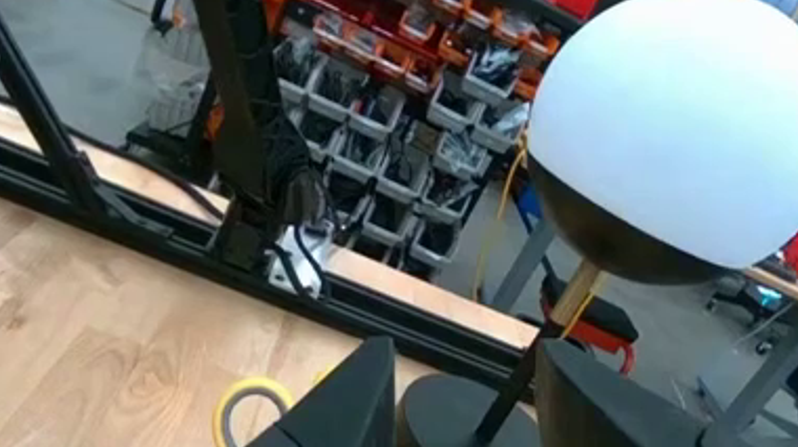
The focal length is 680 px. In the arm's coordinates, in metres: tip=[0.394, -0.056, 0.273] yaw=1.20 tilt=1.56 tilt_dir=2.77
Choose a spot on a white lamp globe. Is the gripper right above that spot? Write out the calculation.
White lamp globe: at (683, 131)
Going straight down, the gripper lands: below the image
Gap right in the image ≈ 0.153 m
Gap up in the image ≈ 0.302 m
Image right, in the arm's axes = (cos(yaw), sin(yaw)) = (cos(1.20), sin(1.20)) = (0.362, 0.932)
Image up, in the arm's axes = (-sin(yaw), cos(yaw)) = (-0.932, 0.362)
Move = gap right × image right + gap up × image up = 0.153 × (0.362, 0.932) + 0.302 × (-0.932, 0.362) = (-0.226, 0.252) m
Target = tip + move = (0.394, -0.056) + (-0.226, 0.252) = (0.168, 0.196) m
Length of the move = √((-0.226)² + 0.252²) = 0.338 m
Lined up (within 0.02 m)? 0.338 ≥ 0.02, so no
